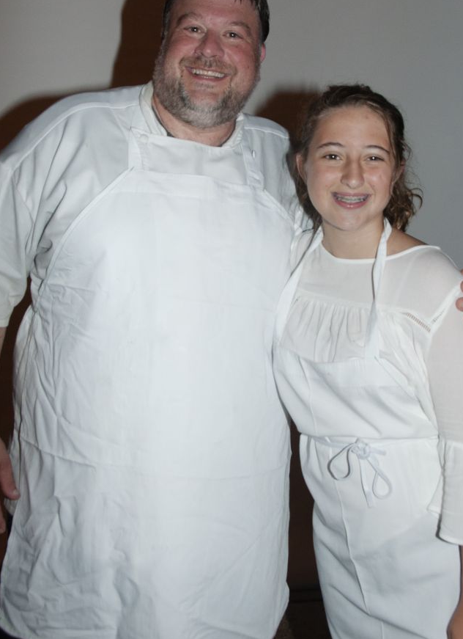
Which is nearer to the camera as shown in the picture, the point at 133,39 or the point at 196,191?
the point at 196,191

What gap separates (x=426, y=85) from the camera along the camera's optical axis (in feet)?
7.06

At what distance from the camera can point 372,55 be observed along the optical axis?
2.15m

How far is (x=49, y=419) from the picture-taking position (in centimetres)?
123

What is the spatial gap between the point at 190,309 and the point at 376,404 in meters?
0.37

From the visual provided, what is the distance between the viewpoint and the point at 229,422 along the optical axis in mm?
1247

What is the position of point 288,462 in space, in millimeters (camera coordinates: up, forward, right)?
(-308, 1415, 122)

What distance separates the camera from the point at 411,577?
3.77 ft

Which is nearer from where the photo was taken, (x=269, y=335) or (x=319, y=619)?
(x=269, y=335)

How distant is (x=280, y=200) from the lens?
1.41 metres

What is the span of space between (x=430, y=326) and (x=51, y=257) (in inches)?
27.6

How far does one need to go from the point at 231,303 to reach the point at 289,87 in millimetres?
1194

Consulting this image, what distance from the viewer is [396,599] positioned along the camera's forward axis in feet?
3.83

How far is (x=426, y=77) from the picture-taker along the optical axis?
215 cm

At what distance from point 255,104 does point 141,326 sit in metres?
1.24

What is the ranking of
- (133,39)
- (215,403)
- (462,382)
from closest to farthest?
1. (462,382)
2. (215,403)
3. (133,39)

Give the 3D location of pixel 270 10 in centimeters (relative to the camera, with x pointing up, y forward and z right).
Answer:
(98, 211, 12)

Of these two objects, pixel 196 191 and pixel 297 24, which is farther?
pixel 297 24

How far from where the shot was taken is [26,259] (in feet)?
4.29

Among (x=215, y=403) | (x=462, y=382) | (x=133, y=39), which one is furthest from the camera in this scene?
(x=133, y=39)

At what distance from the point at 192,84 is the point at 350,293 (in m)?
0.50

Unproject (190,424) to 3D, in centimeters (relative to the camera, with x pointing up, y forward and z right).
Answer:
(-19, 122, -8)

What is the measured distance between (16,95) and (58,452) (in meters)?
1.37
